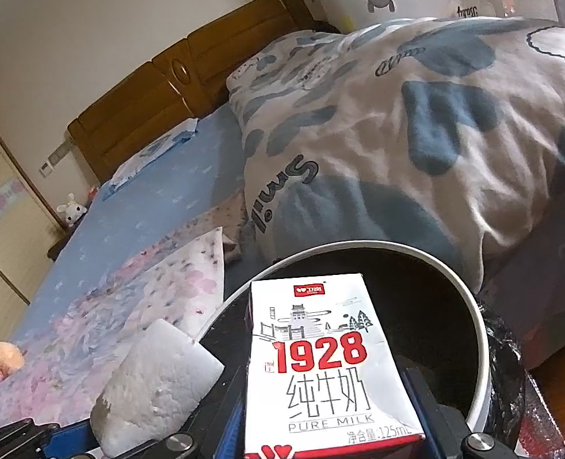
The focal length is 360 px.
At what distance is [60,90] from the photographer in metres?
2.057

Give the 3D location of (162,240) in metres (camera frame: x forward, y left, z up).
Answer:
(0.778, 0.274, -0.019)

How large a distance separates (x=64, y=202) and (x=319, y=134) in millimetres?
2645

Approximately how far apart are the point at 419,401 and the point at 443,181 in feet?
0.824

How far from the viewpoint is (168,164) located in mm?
1586

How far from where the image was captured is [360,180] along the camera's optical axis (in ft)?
1.212

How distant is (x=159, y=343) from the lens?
0.580 feet

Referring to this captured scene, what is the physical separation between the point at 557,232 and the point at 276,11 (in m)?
2.196

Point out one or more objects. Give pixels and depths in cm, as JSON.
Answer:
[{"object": "small milk carton", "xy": [325, 378], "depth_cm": 9.7}, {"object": "bin", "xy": [477, 326], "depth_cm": 14.8}, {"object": "sponge", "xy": [158, 383], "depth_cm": 16.2}]

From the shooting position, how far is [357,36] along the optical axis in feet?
3.188

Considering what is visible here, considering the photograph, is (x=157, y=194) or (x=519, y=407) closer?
(x=519, y=407)

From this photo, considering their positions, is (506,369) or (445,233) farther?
(445,233)

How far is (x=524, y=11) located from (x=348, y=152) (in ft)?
1.934

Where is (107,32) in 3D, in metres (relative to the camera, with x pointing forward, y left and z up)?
(1.948, 1.223, 1.386)

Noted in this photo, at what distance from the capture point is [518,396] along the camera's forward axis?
0.488 feet

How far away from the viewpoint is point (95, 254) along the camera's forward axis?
1120 mm

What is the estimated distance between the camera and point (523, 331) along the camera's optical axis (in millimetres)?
429

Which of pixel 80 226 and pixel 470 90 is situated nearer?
pixel 470 90
